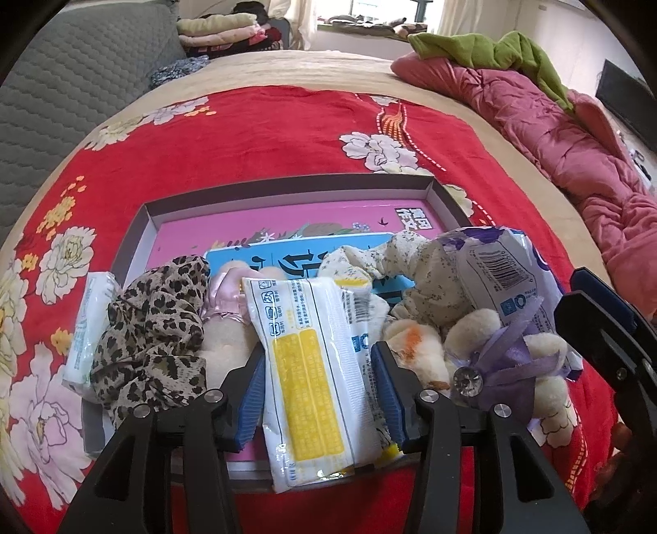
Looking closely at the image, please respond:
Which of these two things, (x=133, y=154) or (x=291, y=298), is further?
(x=133, y=154)

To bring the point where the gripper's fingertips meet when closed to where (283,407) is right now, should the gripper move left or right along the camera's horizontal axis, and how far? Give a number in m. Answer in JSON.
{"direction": "left", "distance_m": 0.018}

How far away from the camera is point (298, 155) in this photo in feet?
0.927

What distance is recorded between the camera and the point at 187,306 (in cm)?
11.4

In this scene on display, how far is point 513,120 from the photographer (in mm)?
465

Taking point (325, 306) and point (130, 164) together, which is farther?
point (130, 164)

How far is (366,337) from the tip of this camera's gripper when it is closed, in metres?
0.024

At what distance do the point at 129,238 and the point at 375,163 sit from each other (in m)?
0.283

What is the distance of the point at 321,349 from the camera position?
0.119 m

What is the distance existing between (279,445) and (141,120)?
60.5cm

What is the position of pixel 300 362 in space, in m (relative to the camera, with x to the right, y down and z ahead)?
(-0.011, 0.038, 0.115)

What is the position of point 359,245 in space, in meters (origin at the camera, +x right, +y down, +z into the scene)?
(0.030, -0.030, 0.212)

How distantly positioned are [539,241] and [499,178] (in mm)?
139

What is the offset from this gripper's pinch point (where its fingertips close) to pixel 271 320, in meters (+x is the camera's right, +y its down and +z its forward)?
(-0.026, -0.015, -0.007)

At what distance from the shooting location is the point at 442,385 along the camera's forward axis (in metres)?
0.096

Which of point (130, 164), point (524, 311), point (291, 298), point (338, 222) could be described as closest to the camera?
point (524, 311)

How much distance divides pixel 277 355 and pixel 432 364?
0.072 m

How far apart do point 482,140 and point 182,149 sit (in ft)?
1.971

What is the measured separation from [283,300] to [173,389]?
0.070m

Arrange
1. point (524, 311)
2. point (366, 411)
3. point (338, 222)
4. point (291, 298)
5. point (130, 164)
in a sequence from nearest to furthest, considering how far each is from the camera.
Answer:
point (524, 311) → point (366, 411) → point (291, 298) → point (338, 222) → point (130, 164)

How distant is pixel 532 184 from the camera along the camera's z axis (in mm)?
364

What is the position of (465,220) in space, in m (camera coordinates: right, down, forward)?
(0.130, -0.056, 0.203)

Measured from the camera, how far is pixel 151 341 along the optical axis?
98 mm

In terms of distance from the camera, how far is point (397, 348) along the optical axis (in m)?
0.121

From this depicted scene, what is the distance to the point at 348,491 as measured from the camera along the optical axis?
10.9 centimetres

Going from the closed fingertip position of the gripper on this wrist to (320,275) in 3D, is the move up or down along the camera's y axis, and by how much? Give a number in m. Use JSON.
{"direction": "up", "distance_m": 0.039}

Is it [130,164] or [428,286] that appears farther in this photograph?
[130,164]
